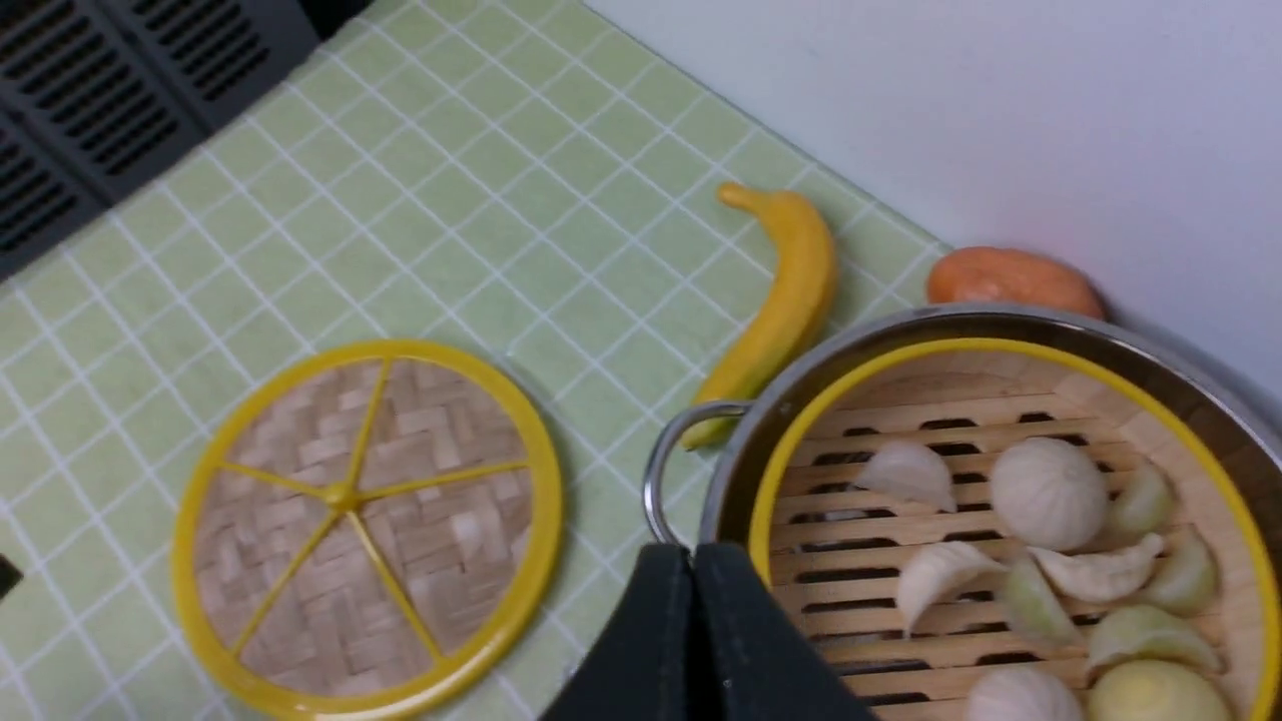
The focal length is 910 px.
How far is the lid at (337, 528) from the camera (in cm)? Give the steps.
True size ≈ 20.5 cm
Edges: (177, 534), (560, 522)
Size in the image = √((560 − 177)² + (534 − 522)²) = 383 px
Distance = focal length × true size ÷ size in the image = 910 × 20.5 ÷ 383 = 48.7 cm
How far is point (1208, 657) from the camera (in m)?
0.370
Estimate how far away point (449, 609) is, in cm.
45.5
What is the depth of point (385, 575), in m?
0.456
